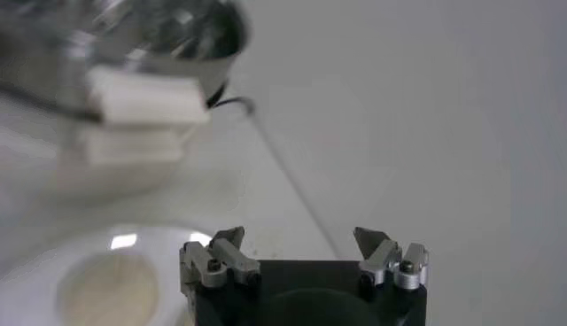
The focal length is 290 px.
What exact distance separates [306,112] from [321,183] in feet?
0.428

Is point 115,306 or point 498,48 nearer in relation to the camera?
point 115,306

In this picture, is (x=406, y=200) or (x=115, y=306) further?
(x=406, y=200)

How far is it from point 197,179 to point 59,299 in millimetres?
176

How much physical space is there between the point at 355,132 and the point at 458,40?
19.4 centimetres

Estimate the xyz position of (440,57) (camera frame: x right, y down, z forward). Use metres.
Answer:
(0.219, -0.152, 0.409)

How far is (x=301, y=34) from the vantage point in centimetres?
48.9

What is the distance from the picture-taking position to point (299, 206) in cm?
43.4

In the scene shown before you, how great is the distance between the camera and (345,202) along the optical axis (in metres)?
0.487

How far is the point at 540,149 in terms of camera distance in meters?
0.314

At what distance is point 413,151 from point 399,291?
13.47 inches

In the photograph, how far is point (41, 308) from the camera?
0.256 m

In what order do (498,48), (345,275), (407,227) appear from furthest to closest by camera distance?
(407,227)
(498,48)
(345,275)

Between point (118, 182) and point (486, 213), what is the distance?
0.443 meters

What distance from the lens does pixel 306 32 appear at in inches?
19.14

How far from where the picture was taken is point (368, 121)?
482mm

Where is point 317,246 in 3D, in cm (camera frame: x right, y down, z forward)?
(4.5, 12.1, 42.4)

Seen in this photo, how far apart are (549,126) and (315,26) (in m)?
0.346

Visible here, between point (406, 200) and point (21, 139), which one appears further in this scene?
point (406, 200)

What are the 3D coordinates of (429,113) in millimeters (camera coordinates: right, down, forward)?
(209, -74, 424)

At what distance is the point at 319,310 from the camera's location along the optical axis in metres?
0.124

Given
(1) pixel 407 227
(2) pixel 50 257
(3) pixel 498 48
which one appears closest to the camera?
(2) pixel 50 257

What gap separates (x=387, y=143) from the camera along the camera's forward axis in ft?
1.546
